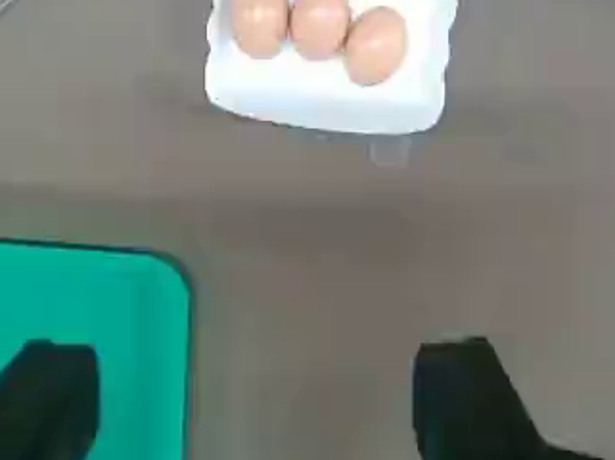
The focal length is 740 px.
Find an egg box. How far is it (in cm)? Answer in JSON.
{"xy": [284, 89], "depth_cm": 54.3}
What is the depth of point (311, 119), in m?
0.543
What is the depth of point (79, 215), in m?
0.585
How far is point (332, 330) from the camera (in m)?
0.600
